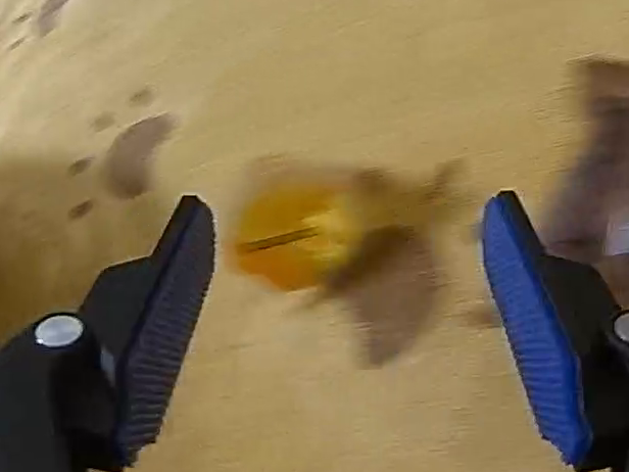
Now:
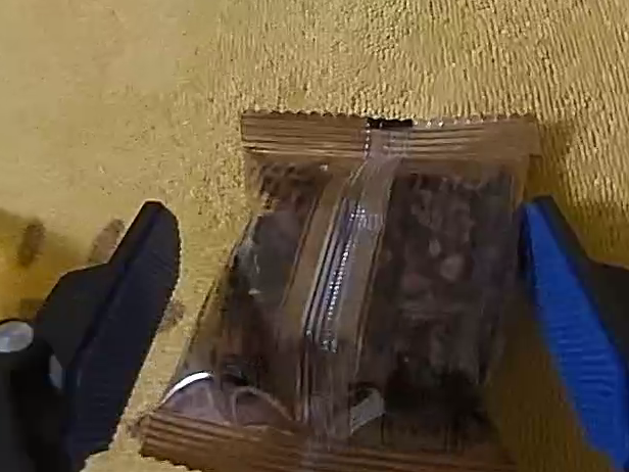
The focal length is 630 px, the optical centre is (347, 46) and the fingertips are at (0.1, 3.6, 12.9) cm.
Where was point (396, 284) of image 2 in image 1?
out of view
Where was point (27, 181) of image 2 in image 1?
[361, 137]
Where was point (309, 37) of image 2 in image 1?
[595, 17]
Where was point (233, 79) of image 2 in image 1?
[537, 51]
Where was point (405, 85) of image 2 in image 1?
out of view
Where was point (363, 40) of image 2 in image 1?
out of view
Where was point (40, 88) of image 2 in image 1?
[357, 67]
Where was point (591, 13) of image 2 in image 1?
out of view
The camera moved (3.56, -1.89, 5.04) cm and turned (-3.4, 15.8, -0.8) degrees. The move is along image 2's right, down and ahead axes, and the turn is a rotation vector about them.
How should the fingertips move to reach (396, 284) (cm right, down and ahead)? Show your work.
Match in image 1: out of view, so can't triangulate
Depth by eye ≈ 9.8 cm
Right of the camera ≈ 0.8 cm
Down from the camera ≈ 3.9 cm
Offset = (right, down, depth) − fingertips = (0.8, 3.9, 9.8) − (0.1, 3.6, 12.9) = (0.7, 0.3, -3.1) cm
Between the fingers? maybe
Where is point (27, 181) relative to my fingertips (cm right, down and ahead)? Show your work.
Match in image 1: (361, 137)
Lens distortion: too large to triangulate
Depth by eye ≈ 16.0 cm
Right of the camera ≈ -9.1 cm
Down from the camera ≈ 3.8 cm
Offset = (right, down, depth) − fingertips = (-9.1, 3.8, 16.0) − (0.1, 3.6, 12.9) = (-9.2, 0.2, 3.1) cm
Between the fingers? no
